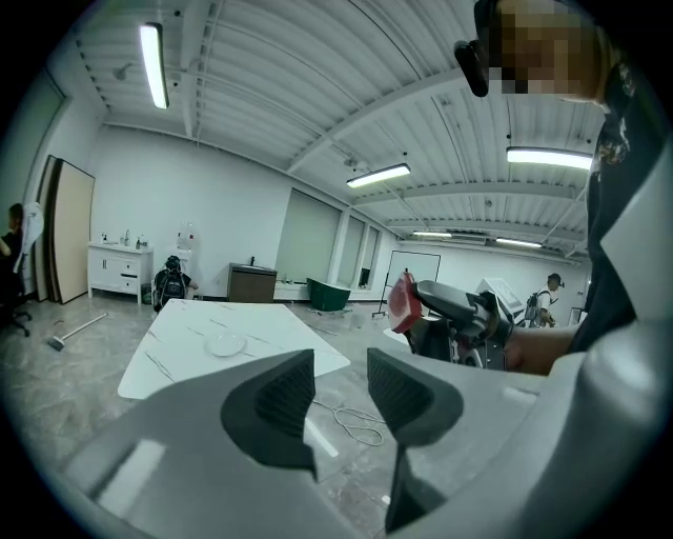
What's the straight distance from pixel (x=271, y=252) over to pixel (x=431, y=297)? [meters] Leave out the unit. Answer: 3.4
how much further back is pixel (x=476, y=215) compared to pixel (x=465, y=319)
[meters] Leave out the unit. Answer: 2.8
Where in the image do you see a plate, and how far from the camera (in meters)? Answer: (x=226, y=343), 0.5 metres
